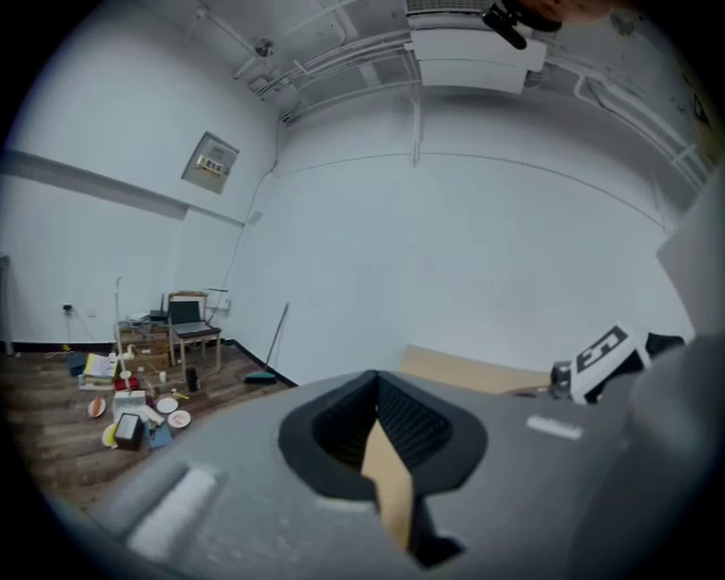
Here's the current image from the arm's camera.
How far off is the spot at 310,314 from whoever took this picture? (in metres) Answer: Approx. 1.29m.
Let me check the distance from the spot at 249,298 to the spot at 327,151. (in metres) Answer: Approx. 1.67m.
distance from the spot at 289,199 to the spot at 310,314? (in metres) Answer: Approx. 1.14m.
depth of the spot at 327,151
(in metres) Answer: Approx. 1.35m.
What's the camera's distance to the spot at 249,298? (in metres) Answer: Approx. 1.59m.
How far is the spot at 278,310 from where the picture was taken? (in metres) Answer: Approx. 1.42m.
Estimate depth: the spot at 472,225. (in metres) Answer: Approx. 0.92m.
